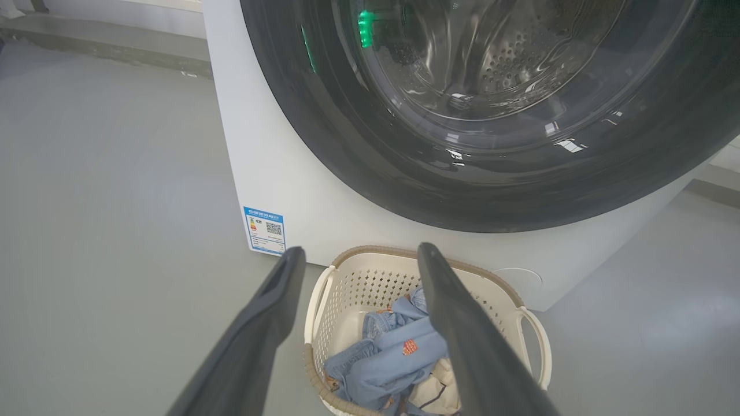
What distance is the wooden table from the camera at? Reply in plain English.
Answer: This photo doesn't show any wooden table.
please estimate depth for the blue label sticker
Reply in plain English.
Answer: The picture puts the blue label sticker at a depth of 0.483 m.
